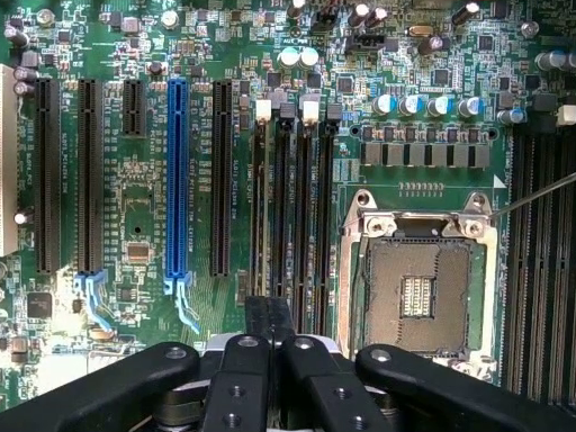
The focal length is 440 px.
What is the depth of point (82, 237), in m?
0.20
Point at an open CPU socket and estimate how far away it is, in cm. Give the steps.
Location: (422, 291)
Edge pixels: (339, 275), (495, 282)
Size in pixels = √((495 − 339)² + (282 − 275)²) = 156 px
Physical size ≈ 7.6 cm
Distance from the camera = focal length × physical size ÷ size in pixels = 440 × 7.6 ÷ 156 = 21.4 cm
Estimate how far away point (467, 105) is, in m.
0.20
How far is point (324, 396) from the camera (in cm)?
8.4
